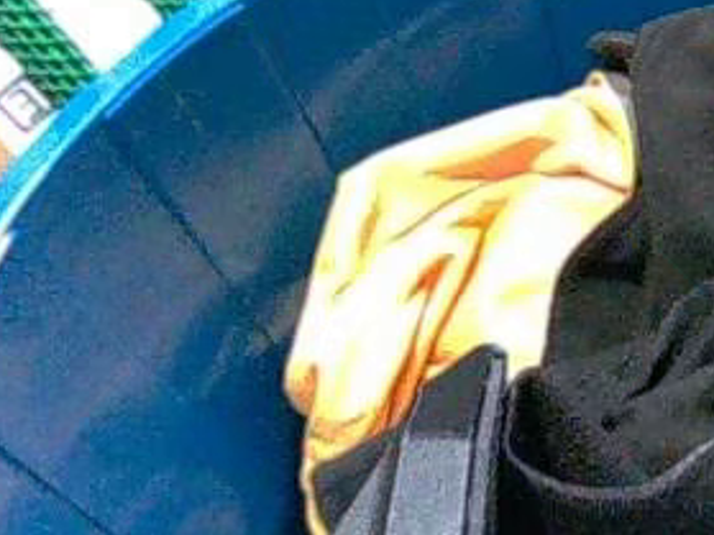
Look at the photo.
Query: Looking at this photo, what's the depth of the point at (57, 223)?
Result: About 0.255 m.
Query: Looking at this photo, what's the depth of the point at (449, 67)?
Result: About 0.338 m.
Query: Looking at this photo, what's the depth of the point at (490, 392)?
Result: About 0.088 m.
